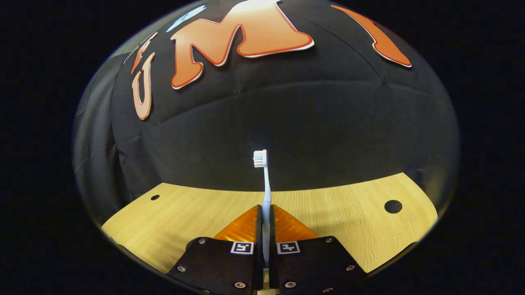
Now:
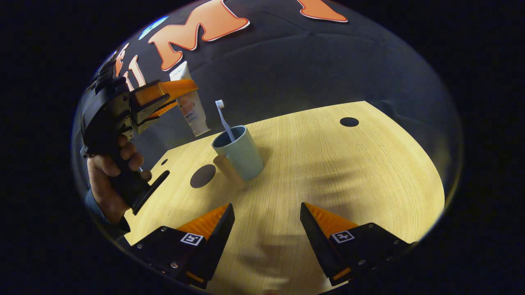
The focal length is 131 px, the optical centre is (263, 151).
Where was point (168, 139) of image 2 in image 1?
[166, 175]
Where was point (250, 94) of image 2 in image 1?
[283, 157]
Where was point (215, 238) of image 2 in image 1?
on the gripper
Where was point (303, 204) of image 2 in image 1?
out of view
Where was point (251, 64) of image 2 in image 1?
[298, 114]
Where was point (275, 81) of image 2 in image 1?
[323, 145]
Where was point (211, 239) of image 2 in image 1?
on the gripper
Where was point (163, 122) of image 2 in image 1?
[161, 153]
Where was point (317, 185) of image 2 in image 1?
out of view
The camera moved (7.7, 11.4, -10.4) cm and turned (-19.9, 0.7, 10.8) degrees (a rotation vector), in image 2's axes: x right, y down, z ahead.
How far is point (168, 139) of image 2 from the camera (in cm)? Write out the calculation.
Match in image 1: (166, 175)
Lens distortion: too large to triangulate
Depth by eye: about 62.1 cm
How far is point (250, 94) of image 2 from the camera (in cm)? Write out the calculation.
Match in image 1: (283, 157)
Lens distortion: too large to triangulate
Depth by eye: about 39.2 cm
